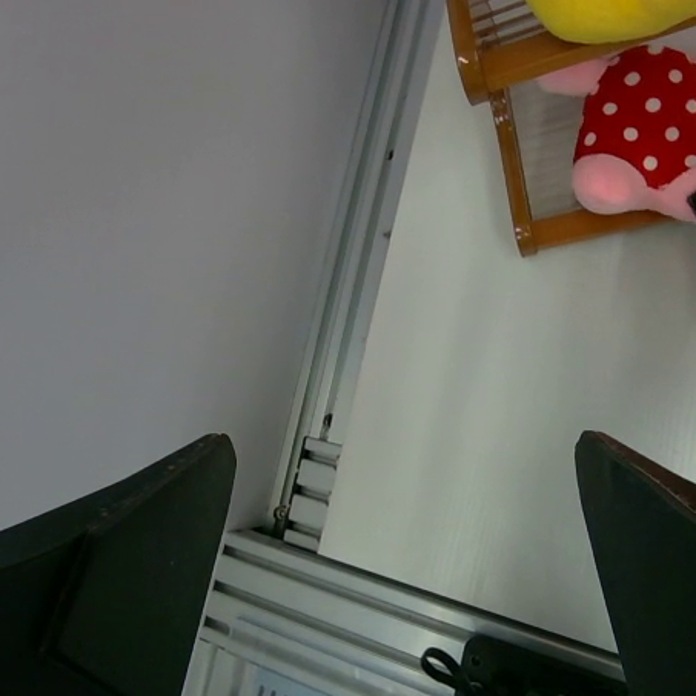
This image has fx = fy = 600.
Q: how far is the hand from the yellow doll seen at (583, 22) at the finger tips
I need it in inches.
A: 8.5 in.
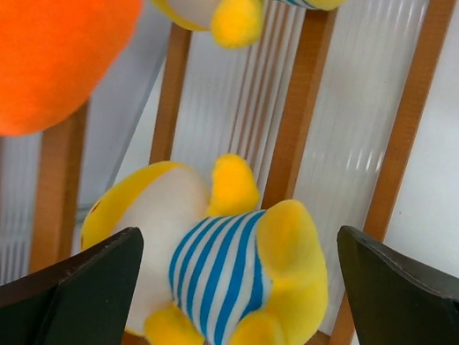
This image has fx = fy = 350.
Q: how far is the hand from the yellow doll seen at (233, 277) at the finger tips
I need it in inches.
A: 1.5 in.
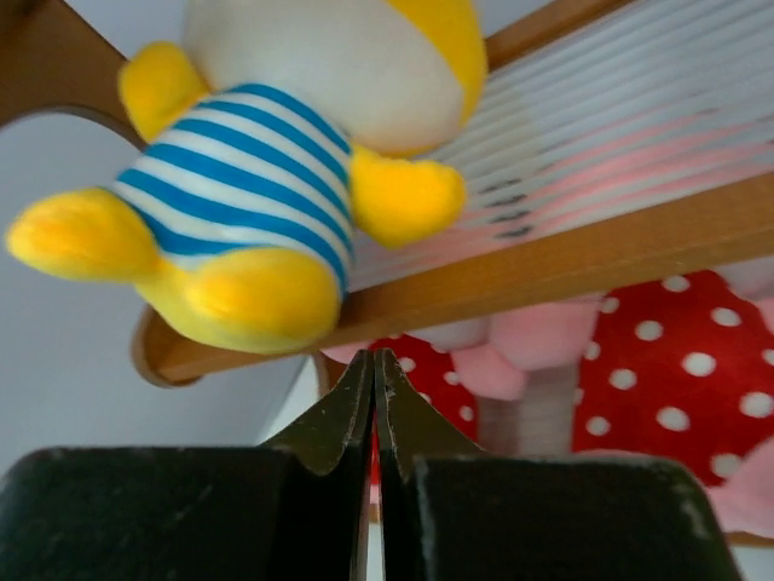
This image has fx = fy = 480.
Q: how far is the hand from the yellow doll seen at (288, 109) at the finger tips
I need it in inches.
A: 3.3 in.
